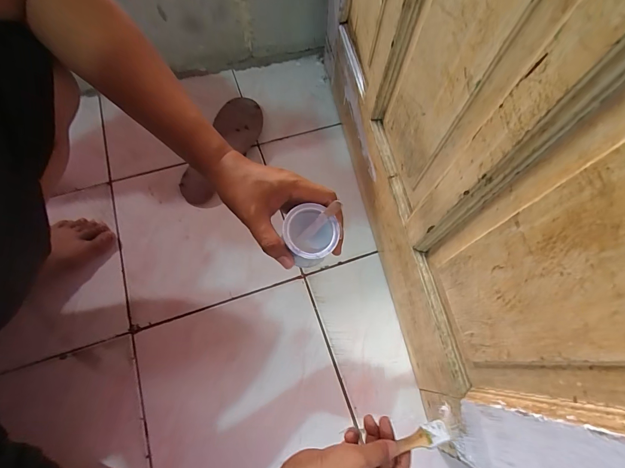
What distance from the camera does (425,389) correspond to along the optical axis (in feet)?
1.602

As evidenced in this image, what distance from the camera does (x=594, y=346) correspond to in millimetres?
203

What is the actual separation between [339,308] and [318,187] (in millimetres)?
297

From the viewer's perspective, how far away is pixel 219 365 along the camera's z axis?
53.2cm

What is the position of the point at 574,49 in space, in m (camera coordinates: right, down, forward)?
(0.146, -0.103, 0.177)

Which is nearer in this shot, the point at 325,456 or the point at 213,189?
the point at 325,456

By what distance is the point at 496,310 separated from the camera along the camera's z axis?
0.962ft

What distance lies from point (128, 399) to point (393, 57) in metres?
0.631

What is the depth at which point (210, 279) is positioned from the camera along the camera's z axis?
22.51 inches

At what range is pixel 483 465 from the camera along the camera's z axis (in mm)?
350

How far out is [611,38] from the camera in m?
0.158

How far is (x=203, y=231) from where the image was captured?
0.600 metres

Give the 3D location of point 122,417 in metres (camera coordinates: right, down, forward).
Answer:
(-0.292, 0.282, 0.487)

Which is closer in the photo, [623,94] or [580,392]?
[623,94]

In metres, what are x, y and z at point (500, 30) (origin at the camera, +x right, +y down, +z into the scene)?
(0.139, -0.151, 0.235)

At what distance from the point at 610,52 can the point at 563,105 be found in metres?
0.033

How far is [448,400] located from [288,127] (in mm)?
584

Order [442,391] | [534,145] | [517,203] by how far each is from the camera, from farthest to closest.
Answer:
[442,391] → [517,203] → [534,145]

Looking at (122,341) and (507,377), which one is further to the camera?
(122,341)

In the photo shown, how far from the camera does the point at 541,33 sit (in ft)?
0.680

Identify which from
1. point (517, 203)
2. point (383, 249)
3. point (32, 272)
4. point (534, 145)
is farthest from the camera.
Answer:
point (383, 249)

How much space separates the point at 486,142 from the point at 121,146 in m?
0.700

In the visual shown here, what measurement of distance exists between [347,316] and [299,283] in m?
0.102
